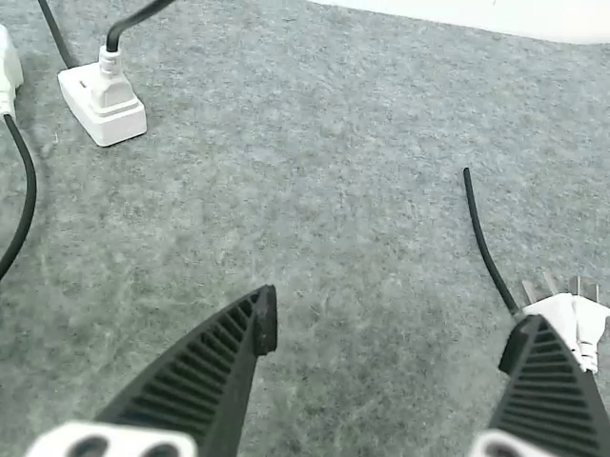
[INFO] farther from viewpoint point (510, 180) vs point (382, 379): point (510, 180)
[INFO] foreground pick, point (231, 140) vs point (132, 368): point (132, 368)
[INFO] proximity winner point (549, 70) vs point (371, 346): point (371, 346)
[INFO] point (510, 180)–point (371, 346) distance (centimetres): 15.7
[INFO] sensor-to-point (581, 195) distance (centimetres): 28.2
